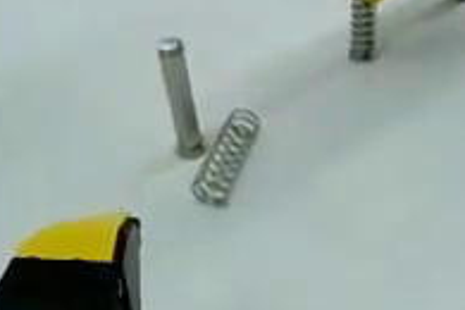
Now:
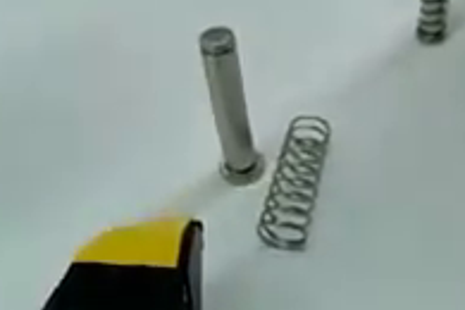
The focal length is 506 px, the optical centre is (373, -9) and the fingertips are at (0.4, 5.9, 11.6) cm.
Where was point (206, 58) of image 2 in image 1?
[162, 59]
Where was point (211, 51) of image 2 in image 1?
[165, 53]
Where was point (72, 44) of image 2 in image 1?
[68, 51]
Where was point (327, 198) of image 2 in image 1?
[252, 173]
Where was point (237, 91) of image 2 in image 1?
[186, 87]
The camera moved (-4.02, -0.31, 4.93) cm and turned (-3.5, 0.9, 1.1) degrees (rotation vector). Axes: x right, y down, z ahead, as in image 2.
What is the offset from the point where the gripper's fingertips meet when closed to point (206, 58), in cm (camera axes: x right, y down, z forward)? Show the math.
Match in image 1: (162, 59)
Lens distortion: too large to triangulate
Depth by eye: about 14.5 cm
Right of the camera: about -5.0 cm
Down from the camera: about 2.0 cm
From the fingertips = (right, down, depth) - fingertips = (-5.0, 2.0, 14.5) - (0.4, 5.9, 11.6) = (-5.4, -3.9, 2.9) cm
Between the fingers? no
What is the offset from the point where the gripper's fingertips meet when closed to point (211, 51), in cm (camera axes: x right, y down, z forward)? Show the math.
Match in image 1: (165, 53)
Lens distortion: too large to triangulate
Depth by eye: about 14.4 cm
Right of the camera: about -4.8 cm
Down from the camera: about 1.8 cm
From the fingertips = (right, down, depth) - fingertips = (-4.8, 1.8, 14.4) - (0.4, 5.9, 11.6) = (-5.2, -4.1, 2.8) cm
Between the fingers? no
